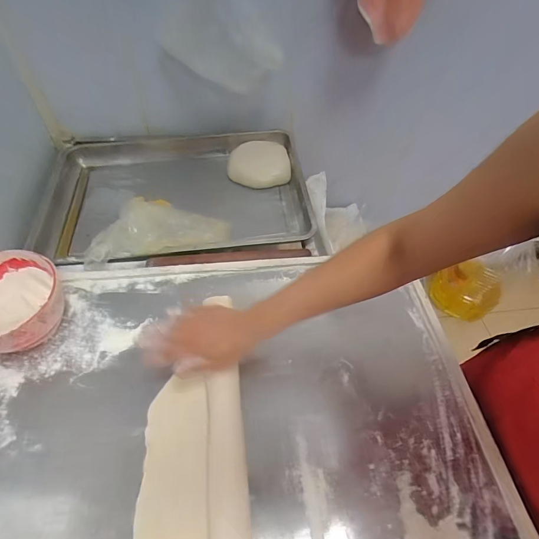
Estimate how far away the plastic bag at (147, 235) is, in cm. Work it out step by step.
Opposite edges: (84, 251), (230, 227)
Physical size: about 31.4 cm
Size in the image = sqrt((230 - 84)^2 + (251 - 227)^2) = 148 px
Focal length: about 340 px
Distance from the camera = focal length * physical size / size in the image = 340 * 31.4 / 148 = 72.1 cm
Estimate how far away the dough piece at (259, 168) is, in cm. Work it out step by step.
Opposite edges: (226, 164), (291, 165)
Physical size: about 16.8 cm
Size in the image = sqrt((291 - 226)^2 + (165 - 164)^2) = 65 px
Distance from the camera = focal length * physical size / size in the image = 340 * 16.8 / 65 = 87.9 cm
